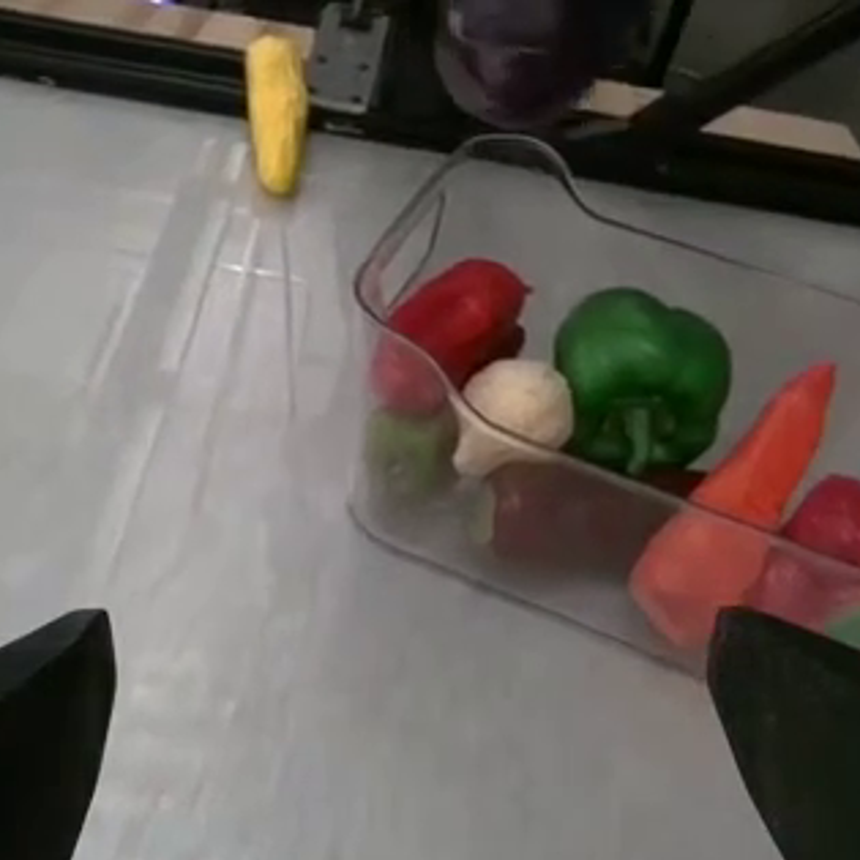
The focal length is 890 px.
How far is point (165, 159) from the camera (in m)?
0.550
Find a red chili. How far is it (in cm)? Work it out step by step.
Pixel: (460, 315)
Edges: (415, 293), (472, 373)
Span in the image = √((472 − 415)² + (373 − 293)²) = 98 px
True span ≈ 3.9 cm
Depth = focal length × true span ÷ span in the image = 890 × 3.9 ÷ 98 = 35.4 cm
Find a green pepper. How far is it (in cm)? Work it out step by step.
Pixel: (640, 353)
Edges: (569, 382), (730, 382)
Span in the image = 730 − 569 = 161 px
True span ≈ 6.5 cm
Depth = focal length × true span ÷ span in the image = 890 × 6.5 ÷ 161 = 35.9 cm
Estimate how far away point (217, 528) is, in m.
0.357
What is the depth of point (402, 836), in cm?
28.0
